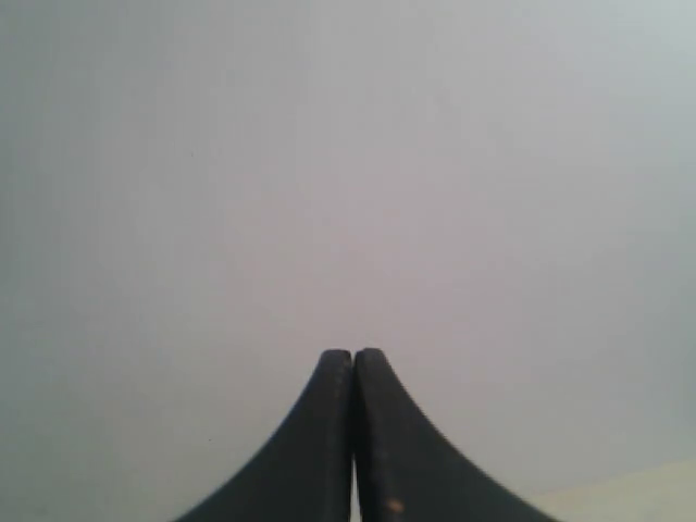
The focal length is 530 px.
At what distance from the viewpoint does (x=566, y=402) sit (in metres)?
0.64

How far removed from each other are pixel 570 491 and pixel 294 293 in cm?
43.2

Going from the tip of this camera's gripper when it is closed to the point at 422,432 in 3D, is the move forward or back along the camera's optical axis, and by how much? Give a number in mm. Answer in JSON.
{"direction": "back", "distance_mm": 37}

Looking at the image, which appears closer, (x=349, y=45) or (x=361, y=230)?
(x=349, y=45)

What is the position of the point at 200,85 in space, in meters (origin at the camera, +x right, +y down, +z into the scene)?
(-0.139, -0.148, 0.516)

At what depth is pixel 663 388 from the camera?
2.119 ft

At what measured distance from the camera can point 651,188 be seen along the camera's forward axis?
584mm

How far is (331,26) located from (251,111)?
0.11 meters

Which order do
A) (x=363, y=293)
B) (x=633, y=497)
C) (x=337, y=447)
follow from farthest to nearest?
(x=633, y=497)
(x=363, y=293)
(x=337, y=447)

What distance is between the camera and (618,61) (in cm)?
55.1

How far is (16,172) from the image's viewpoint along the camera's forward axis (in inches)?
20.49

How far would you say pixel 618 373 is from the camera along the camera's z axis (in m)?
0.64

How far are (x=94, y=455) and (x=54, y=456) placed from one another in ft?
0.14

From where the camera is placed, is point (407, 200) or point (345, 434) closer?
point (345, 434)

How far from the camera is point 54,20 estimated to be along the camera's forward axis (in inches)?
19.38

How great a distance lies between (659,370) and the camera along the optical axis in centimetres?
63.9

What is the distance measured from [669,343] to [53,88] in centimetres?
71.2

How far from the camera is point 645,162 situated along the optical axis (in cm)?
57.7

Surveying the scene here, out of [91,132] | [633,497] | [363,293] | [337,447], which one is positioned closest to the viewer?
[337,447]

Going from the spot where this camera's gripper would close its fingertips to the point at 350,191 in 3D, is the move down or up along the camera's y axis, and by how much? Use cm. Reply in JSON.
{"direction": "up", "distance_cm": 8.3}

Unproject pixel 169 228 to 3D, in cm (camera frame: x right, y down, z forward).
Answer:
(-17.9, -1.1, 54.6)

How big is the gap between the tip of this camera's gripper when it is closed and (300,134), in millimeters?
439

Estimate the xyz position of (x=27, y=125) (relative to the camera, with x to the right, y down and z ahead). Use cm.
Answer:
(-30.1, -10.8, 51.2)

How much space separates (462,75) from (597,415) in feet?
1.41

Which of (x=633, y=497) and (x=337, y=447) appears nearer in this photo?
(x=337, y=447)

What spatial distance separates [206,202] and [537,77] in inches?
14.12

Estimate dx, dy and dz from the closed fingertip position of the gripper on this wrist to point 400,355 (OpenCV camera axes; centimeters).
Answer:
(6.0, 9.6, 48.3)
